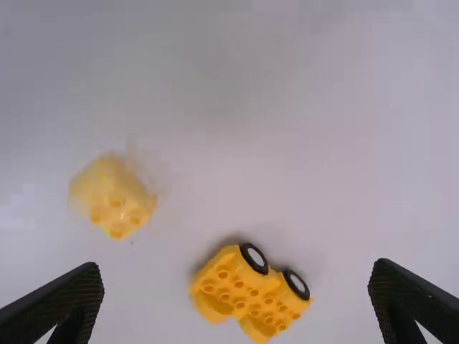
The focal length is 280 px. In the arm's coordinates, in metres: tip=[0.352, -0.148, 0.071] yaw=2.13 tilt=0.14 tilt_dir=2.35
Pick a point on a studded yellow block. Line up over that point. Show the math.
Studded yellow block: pixel (115, 201)
Going straight down, the gripper lands at: (215, 164)
Error right in the picture ≈ -0.061 m
Error up in the picture ≈ -0.013 m
Picture right, in the arm's axes = (cos(yaw), sin(yaw)) = (cos(2.13), sin(2.13)) = (-0.531, 0.848)
Picture up, in the arm's axes = (-sin(yaw), cos(yaw)) = (-0.848, -0.531)
Move = error right × picture right + error up × picture up = -0.061 × (-0.531, 0.848) + (-0.013) × (-0.848, -0.531) = (0.043, -0.045) m
Target = tip + move = (0.352, -0.148) + (0.043, -0.045) = (0.395, -0.193) m
Length of the move = √(0.043² + (-0.045)²) = 0.062 m
Lined up already (within 0.02 m)? 0.062 ≥ 0.02, so no
